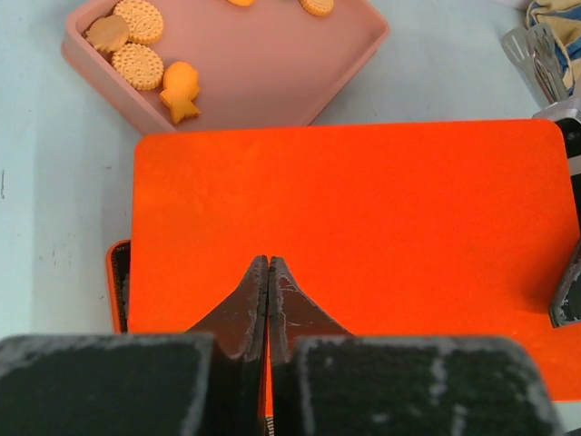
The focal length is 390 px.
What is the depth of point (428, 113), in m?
0.552
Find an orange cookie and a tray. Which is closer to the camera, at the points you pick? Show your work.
Orange cookie: at (109, 29), depth ≈ 35.7 cm
Tray: at (278, 56), depth ≈ 45.5 cm
Compare the depths: 35.7 < 45.5
Answer: orange cookie
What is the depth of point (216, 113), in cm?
40.5
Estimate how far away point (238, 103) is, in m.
0.419
